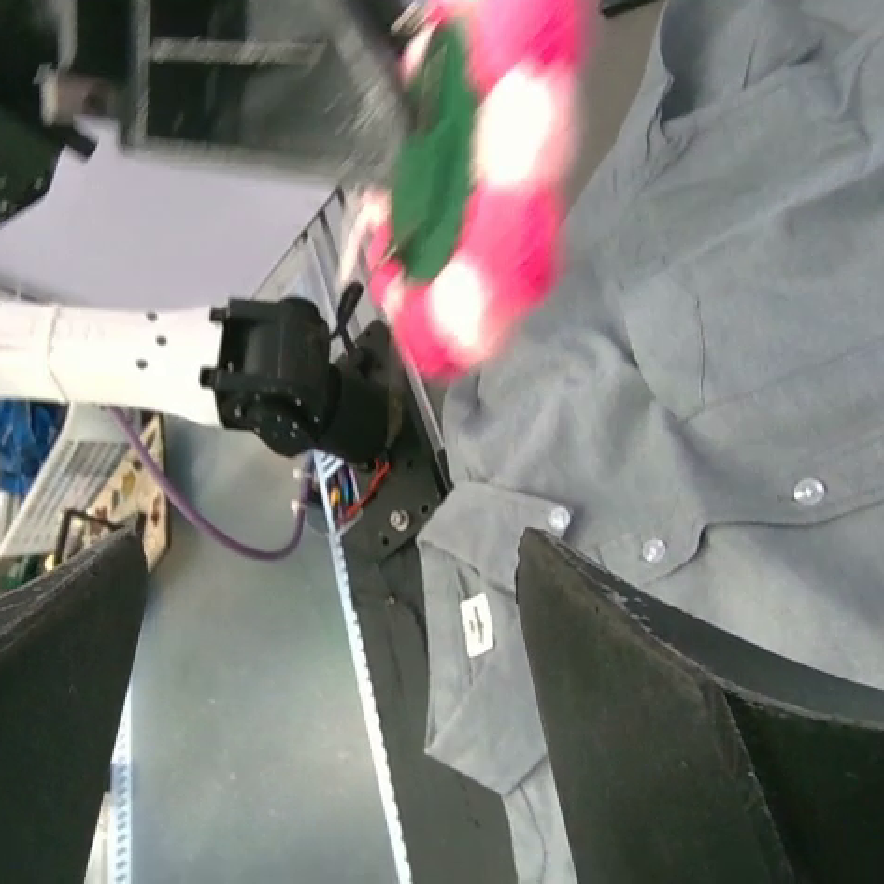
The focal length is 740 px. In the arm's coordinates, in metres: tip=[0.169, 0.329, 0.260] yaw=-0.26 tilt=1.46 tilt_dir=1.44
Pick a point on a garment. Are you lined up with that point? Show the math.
Garment: pixel (716, 412)
Going straight down, the gripper lands at: (803, 695)
Error right in the picture ~ 0.003 m
Error up in the picture ~ 0.126 m
Picture right, in the arm's axes = (cos(yaw), sin(yaw)) = (cos(-0.26), sin(-0.26)) = (0.966, -0.257)
Picture up, in the arm's axes = (-sin(yaw), cos(yaw)) = (0.257, 0.966)
Move = error right * picture right + error up * picture up = 0.003 * (0.966, -0.257) + 0.126 * (0.257, 0.966) = (0.035, 0.121) m
New position = tip + move = (0.169, 0.329) + (0.035, 0.121) = (0.204, 0.450) m
Distance to move = sqrt(0.035**2 + 0.121**2) = 0.126 m
Lined up (within 0.02 m)? 0.126 >= 0.02, so no
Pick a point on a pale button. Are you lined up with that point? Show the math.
Pale button: pixel (808, 492)
Going straight down, the gripper lands at: (803, 695)
Error right in the picture ~ 0.025 m
Error up in the picture ~ 0.079 m
Picture right, in the arm's axes = (cos(yaw), sin(yaw)) = (cos(-0.26), sin(-0.26)) = (0.966, -0.257)
Picture up, in the arm's axes = (-sin(yaw), cos(yaw)) = (0.257, 0.966)
Move = error right * picture right + error up * picture up = 0.025 * (0.966, -0.257) + 0.079 * (0.257, 0.966) = (0.044, 0.070) m
New position = tip + move = (0.169, 0.329) + (0.044, 0.070) = (0.213, 0.399) m
Distance to move = sqrt(0.044**2 + 0.070**2) = 0.083 m
Lined up (within 0.02 m)? 0.083 >= 0.02, so no
